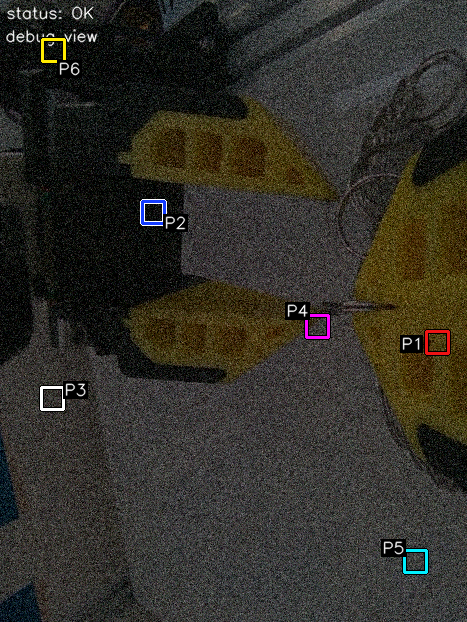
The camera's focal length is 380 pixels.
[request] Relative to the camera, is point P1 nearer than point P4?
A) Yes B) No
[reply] A
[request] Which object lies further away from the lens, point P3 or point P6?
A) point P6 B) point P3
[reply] B
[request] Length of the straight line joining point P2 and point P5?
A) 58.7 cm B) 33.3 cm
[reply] B
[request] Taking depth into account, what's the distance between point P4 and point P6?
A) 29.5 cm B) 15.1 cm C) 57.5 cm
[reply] A
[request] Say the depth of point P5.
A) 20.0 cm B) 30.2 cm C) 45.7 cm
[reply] B
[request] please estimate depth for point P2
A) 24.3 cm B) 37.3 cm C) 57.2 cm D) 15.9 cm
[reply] D
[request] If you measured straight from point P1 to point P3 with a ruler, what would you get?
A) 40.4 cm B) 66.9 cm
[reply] B
